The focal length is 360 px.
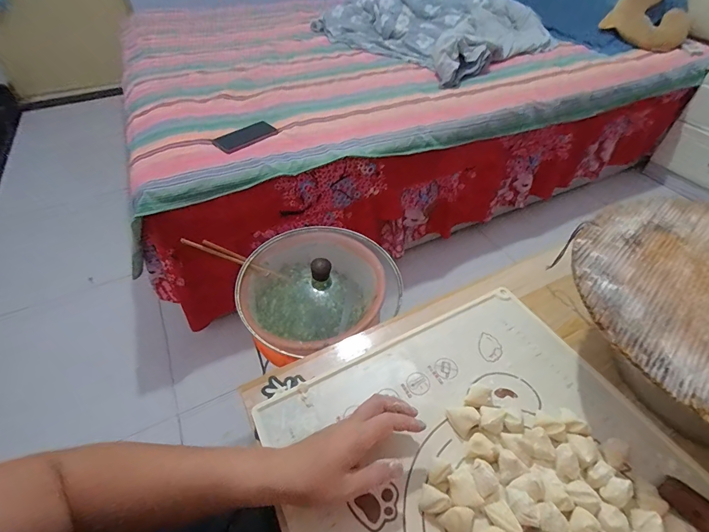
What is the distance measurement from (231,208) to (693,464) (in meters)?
0.92

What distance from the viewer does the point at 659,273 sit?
15.61 inches

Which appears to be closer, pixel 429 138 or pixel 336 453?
pixel 336 453

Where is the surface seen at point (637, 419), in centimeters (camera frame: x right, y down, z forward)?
(32.7, 17.8, 41.1)

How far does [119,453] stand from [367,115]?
1.00 metres

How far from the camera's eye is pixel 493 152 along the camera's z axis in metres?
1.17

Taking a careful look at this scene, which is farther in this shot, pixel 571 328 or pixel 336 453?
pixel 571 328

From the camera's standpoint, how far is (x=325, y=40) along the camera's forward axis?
1494 millimetres

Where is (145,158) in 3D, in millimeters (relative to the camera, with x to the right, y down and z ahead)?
(-514, -265, 876)

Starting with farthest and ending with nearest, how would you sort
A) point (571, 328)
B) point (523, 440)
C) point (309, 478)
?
point (571, 328) → point (523, 440) → point (309, 478)

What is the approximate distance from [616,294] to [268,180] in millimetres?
744

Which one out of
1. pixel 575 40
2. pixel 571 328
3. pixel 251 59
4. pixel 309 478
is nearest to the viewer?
pixel 309 478

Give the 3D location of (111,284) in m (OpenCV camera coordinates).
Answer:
(-0.900, 0.070, 1.318)

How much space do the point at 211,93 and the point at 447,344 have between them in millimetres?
1041

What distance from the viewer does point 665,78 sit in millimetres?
1294

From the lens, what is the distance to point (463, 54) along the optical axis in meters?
1.18

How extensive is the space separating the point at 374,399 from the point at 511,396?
181 millimetres

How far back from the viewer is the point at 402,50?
138.6 centimetres

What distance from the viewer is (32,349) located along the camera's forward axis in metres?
1.30

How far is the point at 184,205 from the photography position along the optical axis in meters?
0.82

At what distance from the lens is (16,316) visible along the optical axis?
125.4 centimetres

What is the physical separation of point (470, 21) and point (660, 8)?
2.571 feet
